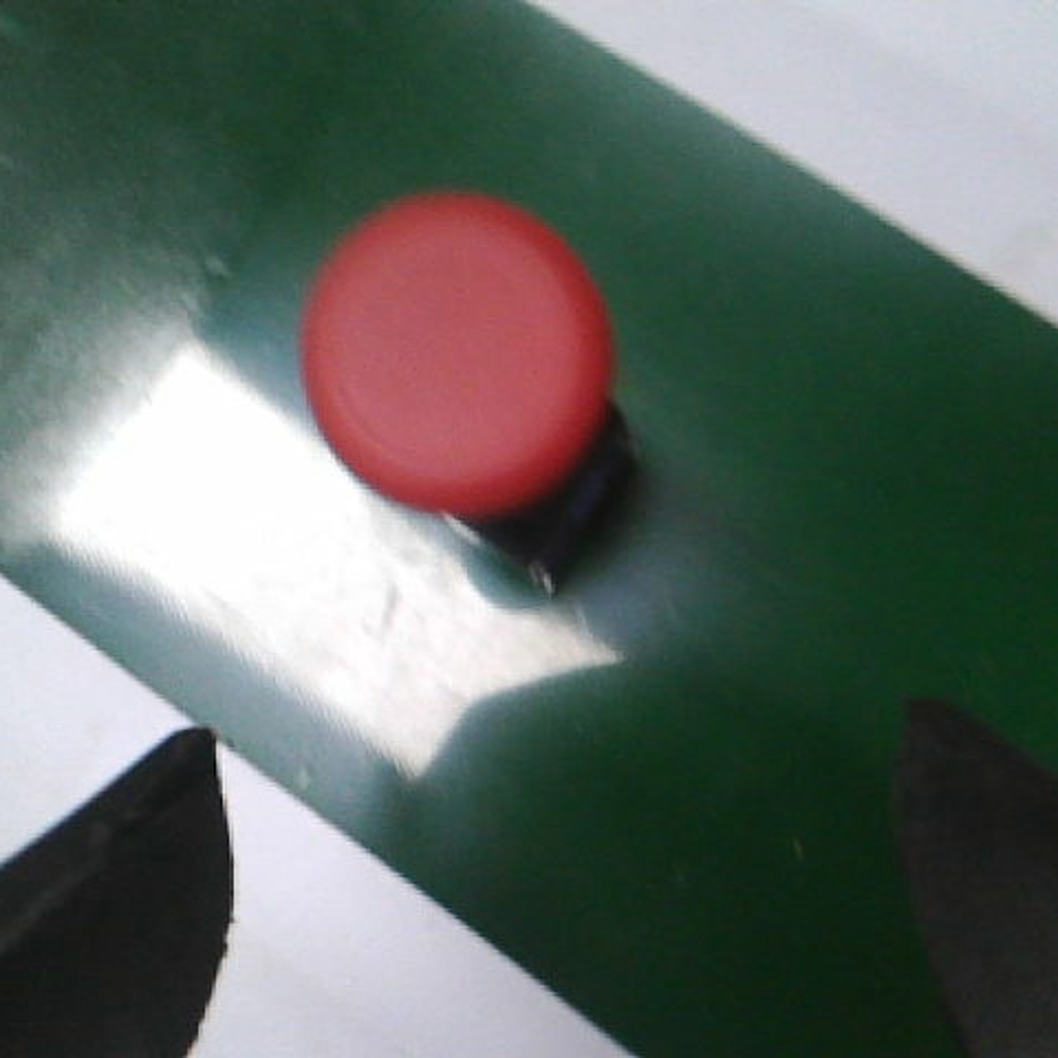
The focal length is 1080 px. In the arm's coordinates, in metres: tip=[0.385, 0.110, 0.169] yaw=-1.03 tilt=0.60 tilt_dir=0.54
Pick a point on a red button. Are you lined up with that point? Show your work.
Red button: pixel (457, 331)
Where the gripper would land, going straight down: (576, 788)
Error right in the image ≈ -0.012 m
Error up in the image ≈ 0.047 m
Image right, in the arm's axes = (cos(yaw), sin(yaw)) = (cos(-1.03), sin(-1.03)) = (0.515, -0.857)
Image up, in the arm's axes = (-sin(yaw), cos(yaw)) = (0.857, 0.515)
Move = error right * image right + error up * image up = -0.012 * (0.515, -0.857) + 0.047 * (0.857, 0.515) = (0.034, 0.034) m
New position = tip + move = (0.385, 0.110) + (0.034, 0.034) = (0.419, 0.144) m
Distance to move = sqrt(0.034^2 + 0.034^2) = 0.048 m
Lined up (within 0.02 m)? 0.048 >= 0.02, so no
